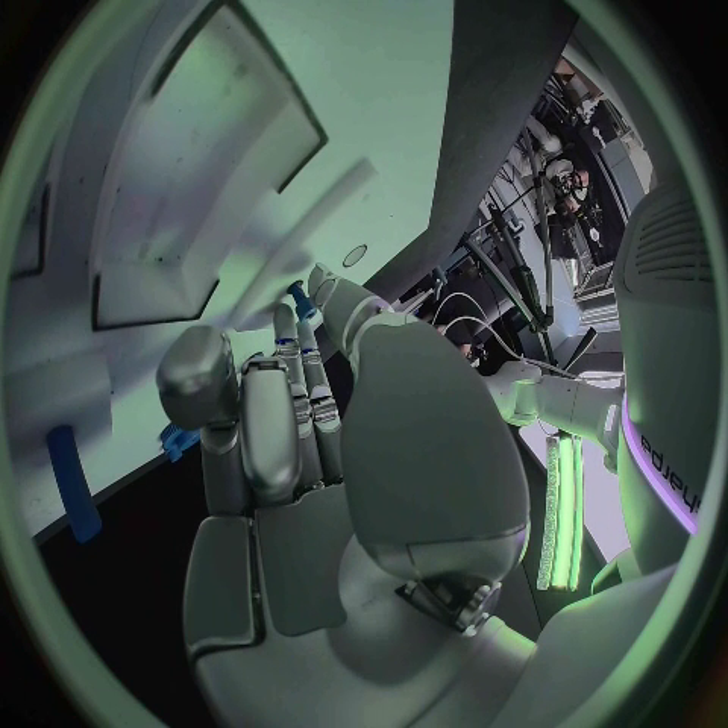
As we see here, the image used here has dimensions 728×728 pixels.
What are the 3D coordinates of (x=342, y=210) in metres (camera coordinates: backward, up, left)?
(-0.091, 0.061, 0.008)

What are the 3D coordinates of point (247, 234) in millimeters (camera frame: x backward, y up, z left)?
(-70, 42, 45)

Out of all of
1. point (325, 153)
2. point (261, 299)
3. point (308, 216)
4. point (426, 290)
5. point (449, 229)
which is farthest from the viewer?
point (426, 290)

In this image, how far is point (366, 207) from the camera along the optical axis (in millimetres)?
103

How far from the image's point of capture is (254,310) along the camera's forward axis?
4.41 inches

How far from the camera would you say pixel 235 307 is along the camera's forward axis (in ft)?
0.34

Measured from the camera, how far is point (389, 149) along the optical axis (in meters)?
0.08

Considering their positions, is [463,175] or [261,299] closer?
[261,299]

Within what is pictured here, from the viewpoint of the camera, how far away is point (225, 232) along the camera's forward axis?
48 mm

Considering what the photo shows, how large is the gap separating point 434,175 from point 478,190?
0.15m

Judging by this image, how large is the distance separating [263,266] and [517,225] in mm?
1583

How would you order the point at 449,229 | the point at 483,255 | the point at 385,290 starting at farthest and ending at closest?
the point at 483,255
the point at 385,290
the point at 449,229

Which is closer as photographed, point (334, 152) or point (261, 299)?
point (334, 152)

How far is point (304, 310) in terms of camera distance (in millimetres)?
124

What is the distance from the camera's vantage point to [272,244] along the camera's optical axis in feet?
0.28

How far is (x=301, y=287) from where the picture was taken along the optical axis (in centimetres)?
12.5

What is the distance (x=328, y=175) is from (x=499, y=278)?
0.63m

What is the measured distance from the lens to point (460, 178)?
0.498ft

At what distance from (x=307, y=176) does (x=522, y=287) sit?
75.5 cm

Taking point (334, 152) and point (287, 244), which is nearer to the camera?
point (334, 152)

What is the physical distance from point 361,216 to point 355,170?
0.103 feet

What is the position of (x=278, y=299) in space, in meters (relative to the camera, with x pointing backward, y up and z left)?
(-0.123, 0.033, 0.052)

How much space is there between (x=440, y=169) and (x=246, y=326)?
0.17 metres
